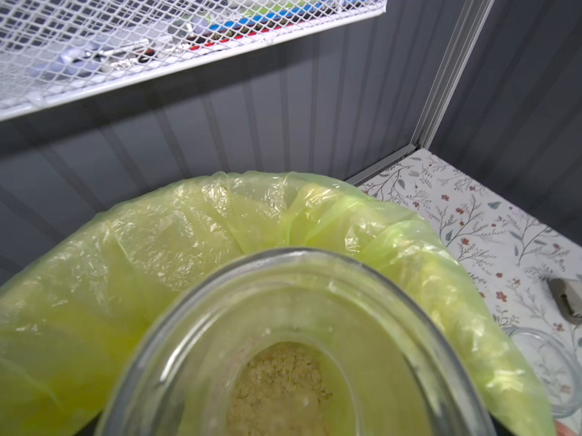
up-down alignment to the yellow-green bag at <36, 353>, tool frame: 3.8 cm down.
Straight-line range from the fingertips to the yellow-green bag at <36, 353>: 15.2 cm.
